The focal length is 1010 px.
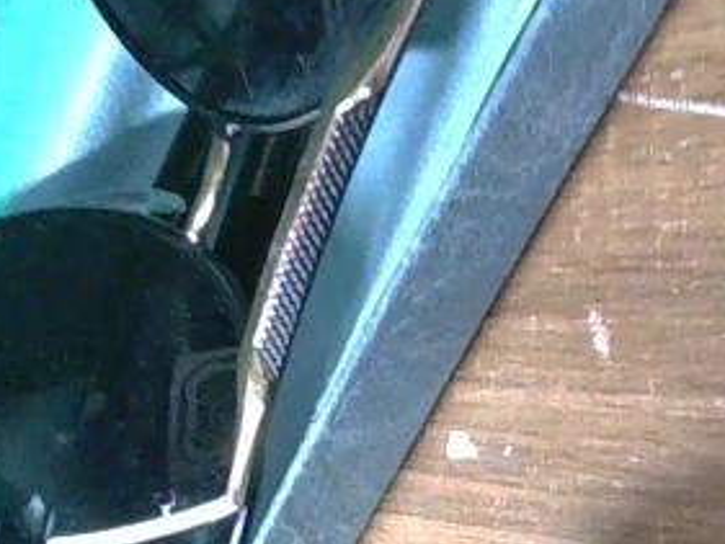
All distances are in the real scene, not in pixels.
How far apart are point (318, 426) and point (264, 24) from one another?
3.8cm

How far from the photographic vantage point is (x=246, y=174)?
4.53 inches

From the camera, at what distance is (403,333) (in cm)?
9.6

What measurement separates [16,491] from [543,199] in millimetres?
67

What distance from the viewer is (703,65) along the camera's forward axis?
8.9cm

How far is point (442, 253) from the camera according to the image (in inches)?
3.63

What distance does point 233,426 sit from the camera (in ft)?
0.346

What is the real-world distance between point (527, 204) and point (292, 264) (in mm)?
24

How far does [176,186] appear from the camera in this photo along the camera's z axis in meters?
0.123

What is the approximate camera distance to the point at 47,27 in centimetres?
13.8

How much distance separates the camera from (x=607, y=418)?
0.312ft

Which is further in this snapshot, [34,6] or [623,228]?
[34,6]

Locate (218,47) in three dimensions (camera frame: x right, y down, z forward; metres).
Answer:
(-0.013, -0.021, 0.101)

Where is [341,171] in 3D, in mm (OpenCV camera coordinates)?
(-2, -9, 98)

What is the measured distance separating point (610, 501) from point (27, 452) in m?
0.065

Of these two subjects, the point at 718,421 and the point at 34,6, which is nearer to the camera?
the point at 718,421

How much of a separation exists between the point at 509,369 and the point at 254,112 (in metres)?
0.036

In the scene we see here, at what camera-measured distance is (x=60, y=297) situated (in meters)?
0.115

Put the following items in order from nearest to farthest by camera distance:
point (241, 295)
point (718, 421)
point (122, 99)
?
point (718, 421), point (241, 295), point (122, 99)

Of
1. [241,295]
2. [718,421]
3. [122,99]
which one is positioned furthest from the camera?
[122,99]

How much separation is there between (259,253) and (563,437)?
39 mm

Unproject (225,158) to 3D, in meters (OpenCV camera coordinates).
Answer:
(-0.015, -0.012, 0.117)

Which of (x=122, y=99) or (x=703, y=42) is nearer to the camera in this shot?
(x=703, y=42)
